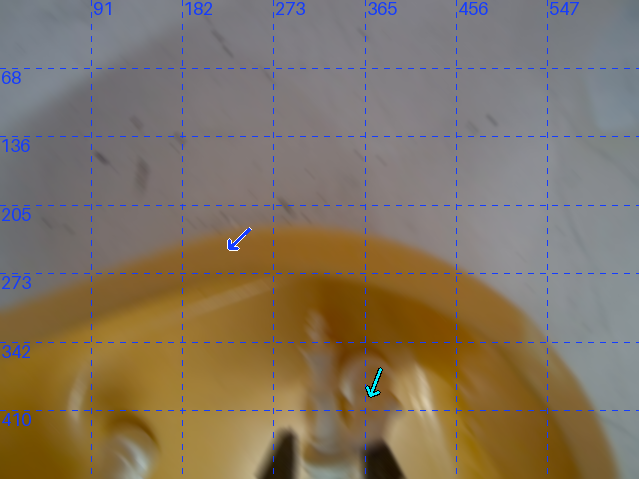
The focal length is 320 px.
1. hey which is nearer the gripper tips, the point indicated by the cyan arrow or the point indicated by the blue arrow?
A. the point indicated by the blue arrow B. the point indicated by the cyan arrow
B
